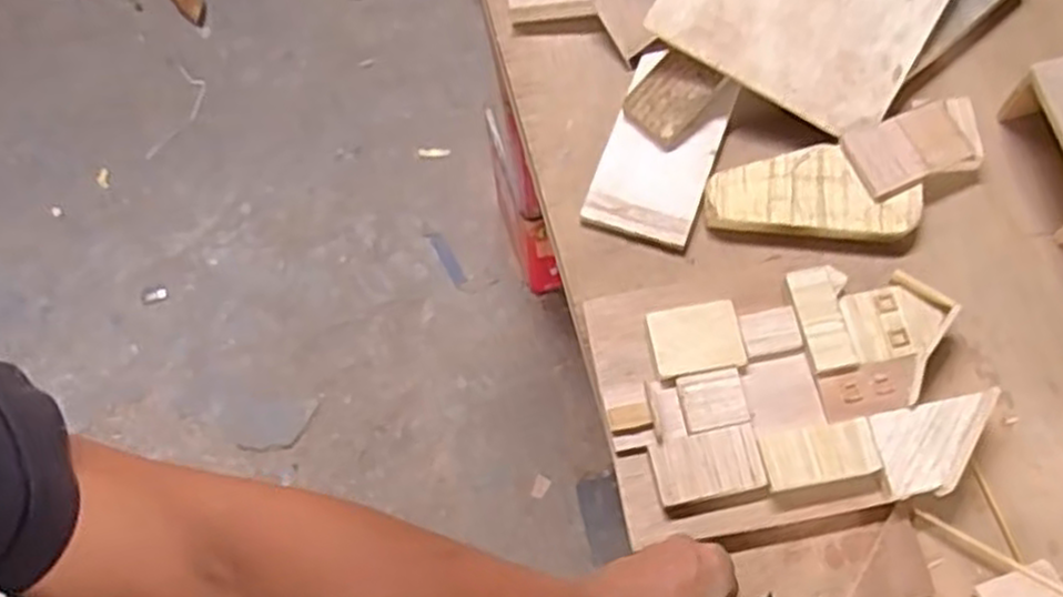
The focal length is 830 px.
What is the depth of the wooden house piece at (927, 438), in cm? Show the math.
Opposite edges: (870, 427), (999, 396)
Actual size: about 9.6 cm
Size in the image = sqrt((999 - 870)^2 + (427 - 396)^2) = 133 px
Distance from the camera = focal length * actual size / size in the image = 830 * 9.6 / 133 = 59.9 cm
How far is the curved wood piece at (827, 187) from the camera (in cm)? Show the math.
Opposite edges: (709, 181), (923, 202)
Actual size: about 17.3 cm
Size in the image = sqrt((923 - 709)^2 + (202 - 181)^2) = 215 px
Distance from the camera = focal length * actual size / size in the image = 830 * 17.3 / 215 = 66.8 cm
